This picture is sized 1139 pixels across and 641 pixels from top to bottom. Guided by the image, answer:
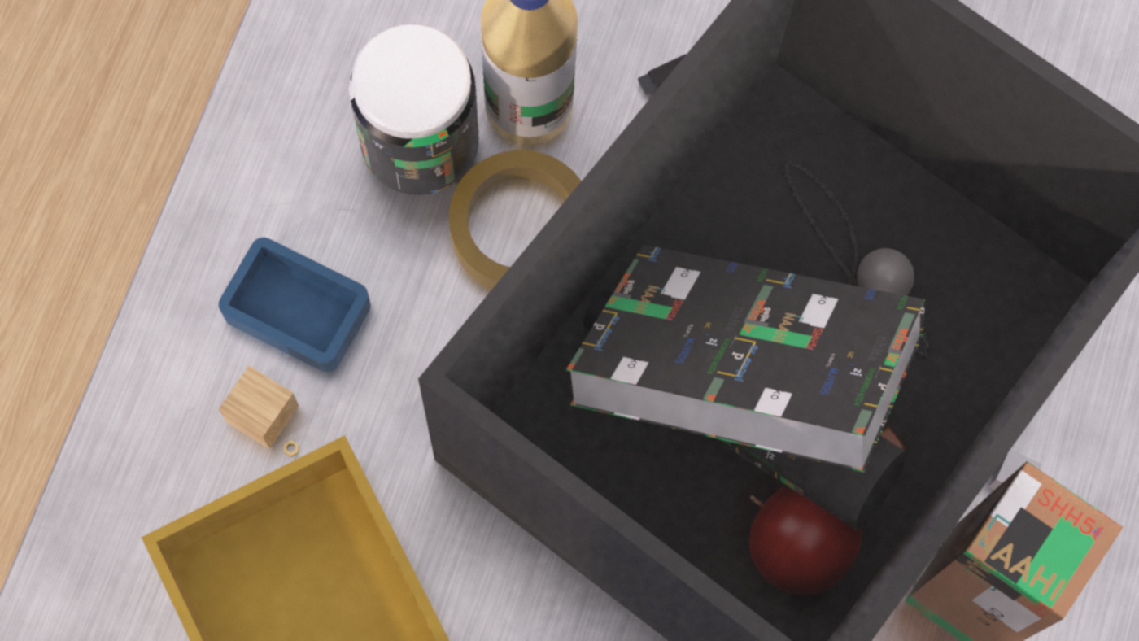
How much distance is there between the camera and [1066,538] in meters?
1.158

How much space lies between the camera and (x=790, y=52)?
142.4 cm

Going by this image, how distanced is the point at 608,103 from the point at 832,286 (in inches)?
10.19

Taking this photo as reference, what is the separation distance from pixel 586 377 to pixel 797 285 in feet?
0.514

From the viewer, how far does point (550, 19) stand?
128.0 cm

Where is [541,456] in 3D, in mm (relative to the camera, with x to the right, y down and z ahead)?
(-16, 79, 1143)

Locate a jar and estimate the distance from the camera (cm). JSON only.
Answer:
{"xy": [415, 109], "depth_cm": 131.3}

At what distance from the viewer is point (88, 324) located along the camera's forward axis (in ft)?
7.147

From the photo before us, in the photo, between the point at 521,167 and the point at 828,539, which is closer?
the point at 828,539

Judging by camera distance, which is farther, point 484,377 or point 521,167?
point 521,167

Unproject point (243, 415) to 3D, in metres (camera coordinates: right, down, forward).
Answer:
(-0.221, 0.064, 1.335)

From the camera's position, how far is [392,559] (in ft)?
4.403

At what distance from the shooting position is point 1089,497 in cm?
136.8

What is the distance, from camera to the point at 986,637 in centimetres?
128.6

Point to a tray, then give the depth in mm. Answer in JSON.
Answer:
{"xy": [294, 304], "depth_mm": 1393}

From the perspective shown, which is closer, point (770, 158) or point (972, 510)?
point (972, 510)

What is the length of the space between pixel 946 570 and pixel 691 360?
0.204 m

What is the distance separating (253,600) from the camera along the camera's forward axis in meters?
1.332

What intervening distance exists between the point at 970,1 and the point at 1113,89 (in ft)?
0.409
